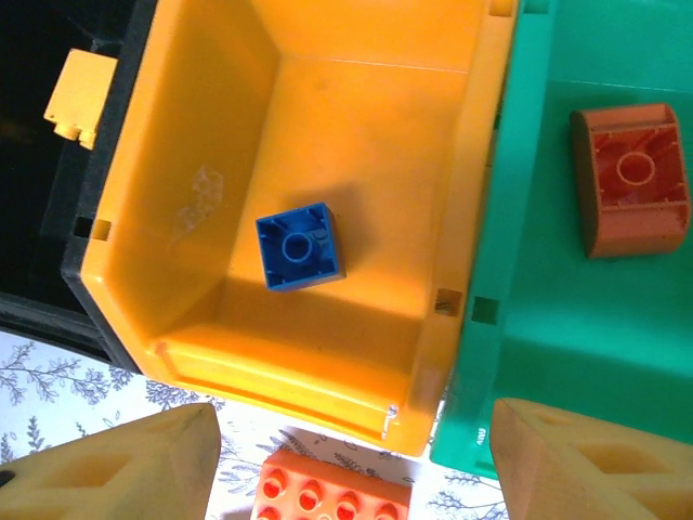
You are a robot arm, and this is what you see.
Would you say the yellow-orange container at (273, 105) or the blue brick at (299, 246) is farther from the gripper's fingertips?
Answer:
The yellow-orange container
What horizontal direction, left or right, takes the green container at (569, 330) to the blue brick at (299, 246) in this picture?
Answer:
Left
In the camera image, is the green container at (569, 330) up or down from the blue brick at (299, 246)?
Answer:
Down
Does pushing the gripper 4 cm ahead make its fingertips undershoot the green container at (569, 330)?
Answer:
Yep
